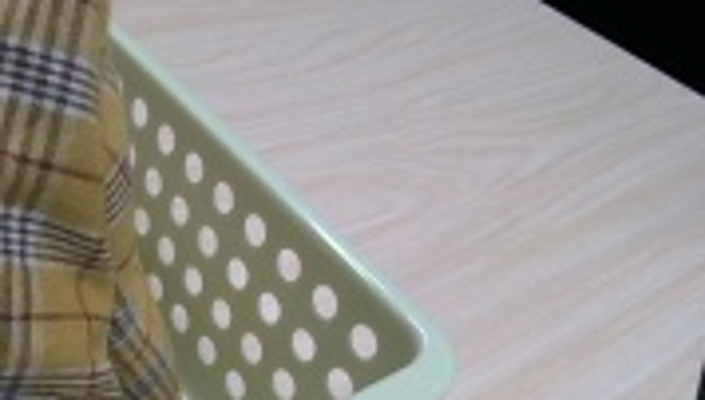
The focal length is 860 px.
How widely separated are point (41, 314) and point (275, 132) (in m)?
0.277

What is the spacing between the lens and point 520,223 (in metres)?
0.431

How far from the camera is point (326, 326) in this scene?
220 mm

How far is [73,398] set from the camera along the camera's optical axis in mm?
161

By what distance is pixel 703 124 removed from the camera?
0.608 m

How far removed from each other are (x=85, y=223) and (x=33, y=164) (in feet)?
0.055

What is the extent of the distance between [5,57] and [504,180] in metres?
0.341

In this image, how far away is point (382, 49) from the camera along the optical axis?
54.6 cm

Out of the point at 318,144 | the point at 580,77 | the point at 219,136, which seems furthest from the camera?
the point at 580,77

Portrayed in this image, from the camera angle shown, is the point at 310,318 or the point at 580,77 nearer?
the point at 310,318

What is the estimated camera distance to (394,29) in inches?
22.79

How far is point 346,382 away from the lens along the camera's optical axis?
22.0 centimetres

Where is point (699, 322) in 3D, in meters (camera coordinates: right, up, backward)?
(0.151, -0.056, -0.410)

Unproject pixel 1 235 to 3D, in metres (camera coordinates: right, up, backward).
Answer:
(-0.064, -0.006, -0.150)

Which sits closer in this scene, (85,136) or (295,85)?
(85,136)

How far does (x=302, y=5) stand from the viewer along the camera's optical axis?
566mm

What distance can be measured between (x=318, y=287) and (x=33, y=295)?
0.084 meters

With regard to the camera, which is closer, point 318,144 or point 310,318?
point 310,318

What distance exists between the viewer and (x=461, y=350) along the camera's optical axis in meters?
0.338

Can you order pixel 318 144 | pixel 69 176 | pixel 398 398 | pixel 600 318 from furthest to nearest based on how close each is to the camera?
pixel 318 144 → pixel 600 318 → pixel 398 398 → pixel 69 176

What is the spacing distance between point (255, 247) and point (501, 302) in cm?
16.6

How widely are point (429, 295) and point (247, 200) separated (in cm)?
14.5

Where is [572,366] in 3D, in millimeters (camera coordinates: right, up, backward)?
(85, -66, -353)
